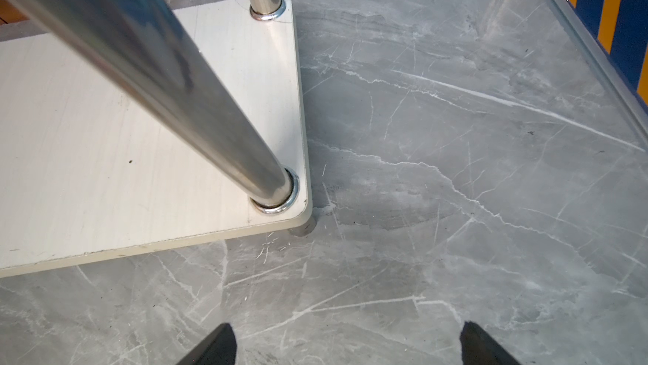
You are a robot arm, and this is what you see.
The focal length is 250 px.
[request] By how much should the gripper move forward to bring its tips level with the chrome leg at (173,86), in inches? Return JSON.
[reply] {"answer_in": 0.4}
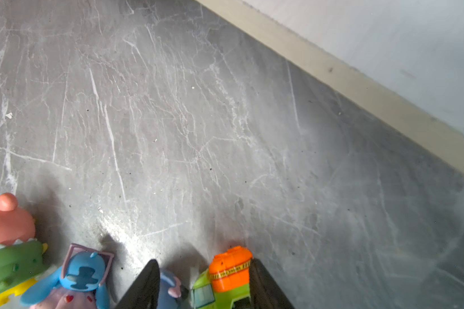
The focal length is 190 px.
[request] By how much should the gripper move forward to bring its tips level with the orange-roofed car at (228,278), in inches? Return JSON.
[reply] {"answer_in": 0.3}
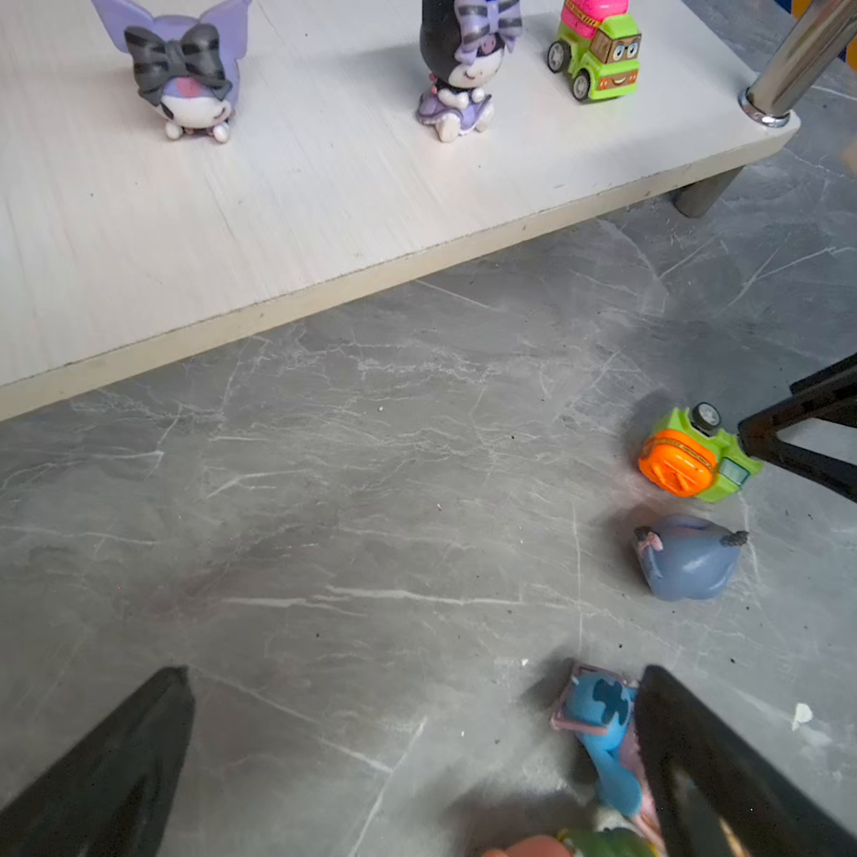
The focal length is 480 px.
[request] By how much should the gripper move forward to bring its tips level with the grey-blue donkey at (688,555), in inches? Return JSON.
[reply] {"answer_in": 3.5}
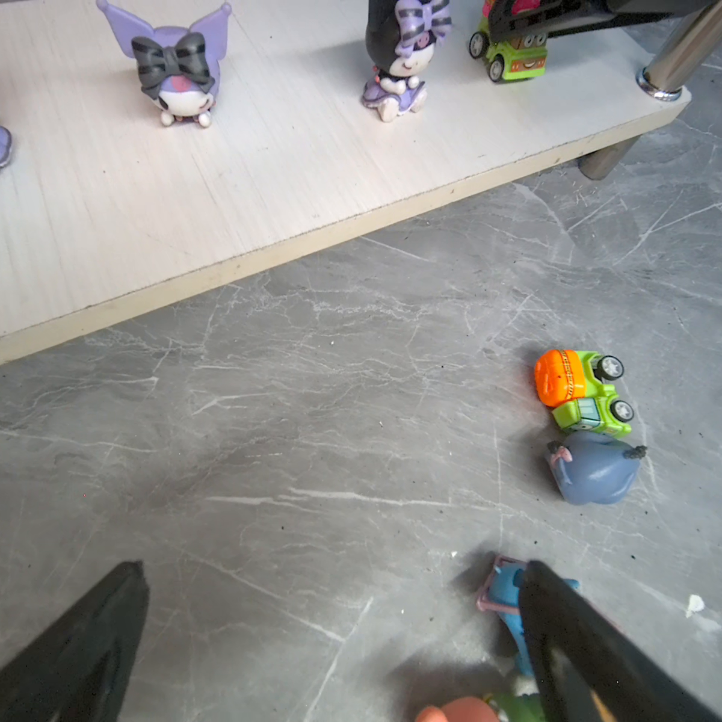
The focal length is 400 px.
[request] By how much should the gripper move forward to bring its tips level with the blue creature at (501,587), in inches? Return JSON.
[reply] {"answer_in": 2.2}
